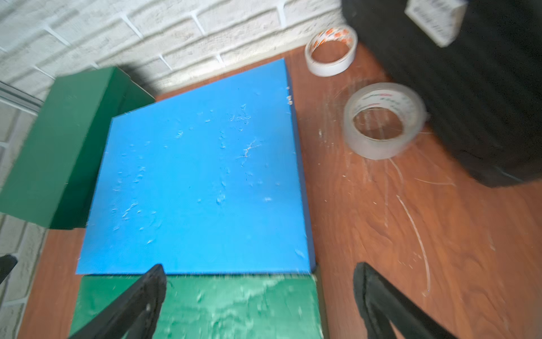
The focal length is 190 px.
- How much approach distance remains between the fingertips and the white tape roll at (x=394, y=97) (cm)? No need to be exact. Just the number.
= 23
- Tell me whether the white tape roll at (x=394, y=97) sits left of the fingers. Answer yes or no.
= no
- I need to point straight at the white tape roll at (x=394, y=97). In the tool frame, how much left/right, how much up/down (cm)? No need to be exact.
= right 19 and up 5
